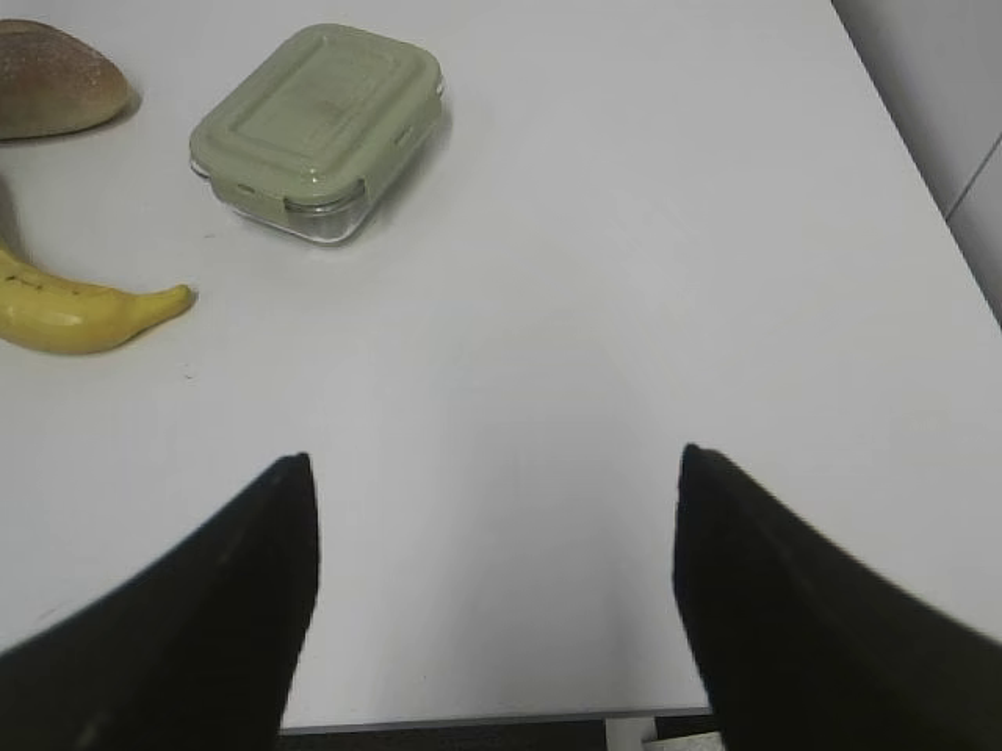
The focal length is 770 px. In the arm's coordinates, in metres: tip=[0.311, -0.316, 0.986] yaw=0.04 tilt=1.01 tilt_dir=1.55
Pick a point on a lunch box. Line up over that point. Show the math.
Lunch box: pixel (317, 129)
Spot straight below the gripper: (438, 717)
Offset right in the image ~ -0.074 m
Offset up in the image ~ 0.286 m
Image right, in the arm's axes = (cos(yaw), sin(yaw)) = (cos(0.04), sin(0.04)) = (0.999, 0.040)
Image up, in the arm's axes = (-sin(yaw), cos(yaw)) = (-0.040, 0.999)
Move = offset right * image right + offset up * image up = -0.074 * (0.999, 0.040) + 0.286 * (-0.040, 0.999) = (-0.085, 0.283) m
Goal = tip + move = (0.311, -0.316) + (-0.085, 0.283) = (0.226, -0.033) m
Length of the move = sqrt((-0.085)**2 + 0.283**2) = 0.295 m
Already lined up (within 0.02 m)? 0.295 >= 0.02, so no
